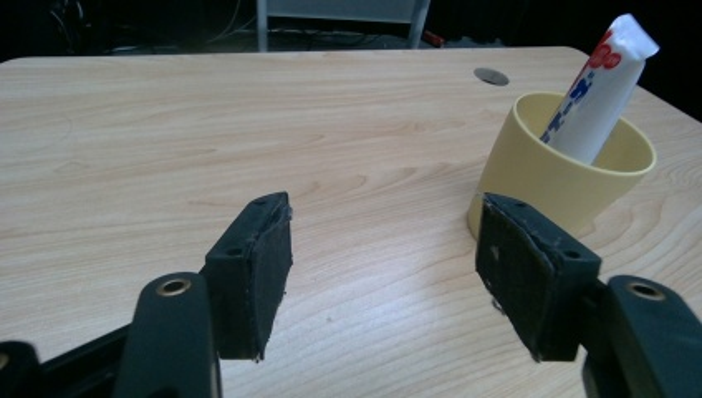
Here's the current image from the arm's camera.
The 3D distance between the mug at <560, 166> and the tube at <598, 82> comes to 4.6 centimeters.
The estimated depth of the tube at <598, 82> from the camera is 17.5 centimeters.
The z-distance from the camera to the mug at <560, 166> is 19.8 centimeters.
